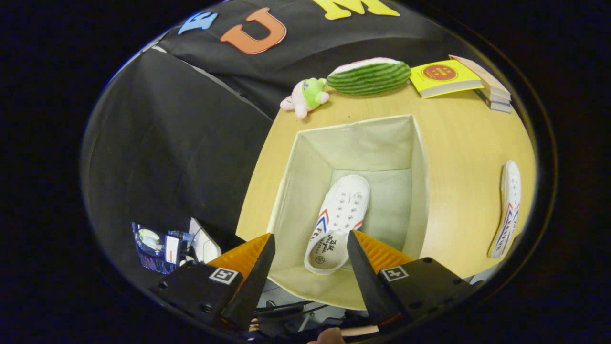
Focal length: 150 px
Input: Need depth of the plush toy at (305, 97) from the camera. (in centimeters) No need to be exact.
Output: Around 48 centimeters
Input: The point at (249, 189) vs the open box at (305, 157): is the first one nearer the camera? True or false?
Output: False
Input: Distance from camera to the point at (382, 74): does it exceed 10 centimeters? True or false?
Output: True
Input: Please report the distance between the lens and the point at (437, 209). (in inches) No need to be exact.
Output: Around 9 inches
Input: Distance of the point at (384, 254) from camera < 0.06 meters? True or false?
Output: False
